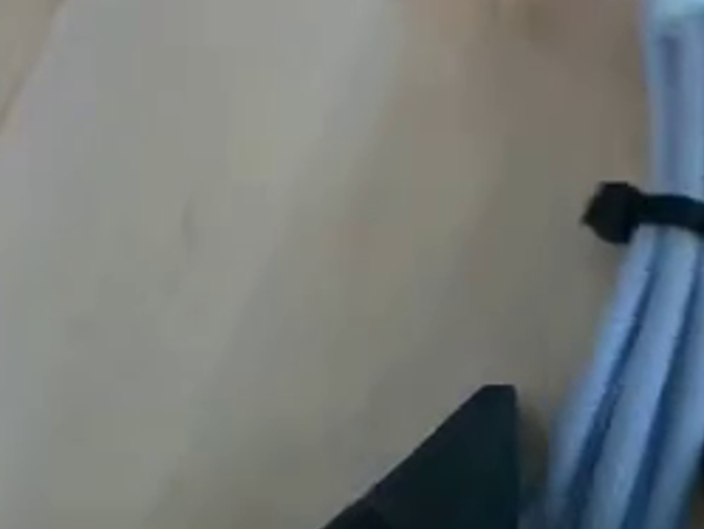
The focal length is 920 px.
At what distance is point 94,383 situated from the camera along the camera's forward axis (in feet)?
0.375

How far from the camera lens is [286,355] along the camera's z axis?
0.109 m

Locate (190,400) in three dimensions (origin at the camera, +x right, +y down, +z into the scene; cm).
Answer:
(-1.8, 1.5, 11.1)

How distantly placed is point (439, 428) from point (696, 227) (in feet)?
0.107

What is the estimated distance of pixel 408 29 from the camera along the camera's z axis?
11.3 cm

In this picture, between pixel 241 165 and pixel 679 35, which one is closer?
pixel 679 35

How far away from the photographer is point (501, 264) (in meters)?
0.104

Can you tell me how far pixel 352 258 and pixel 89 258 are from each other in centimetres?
3.2

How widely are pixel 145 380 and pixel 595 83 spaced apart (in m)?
0.062

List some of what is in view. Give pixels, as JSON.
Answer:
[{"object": "thin black tie", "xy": [674, 222]}]

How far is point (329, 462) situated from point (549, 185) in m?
0.040

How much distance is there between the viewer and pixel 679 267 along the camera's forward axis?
8.6 cm

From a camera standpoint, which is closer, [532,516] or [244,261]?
[532,516]

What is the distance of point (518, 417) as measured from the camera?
10.0cm

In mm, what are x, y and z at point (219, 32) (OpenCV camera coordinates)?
(-16, -29, 120)

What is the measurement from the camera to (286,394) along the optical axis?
0.108 metres

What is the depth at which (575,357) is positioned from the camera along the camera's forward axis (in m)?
0.100
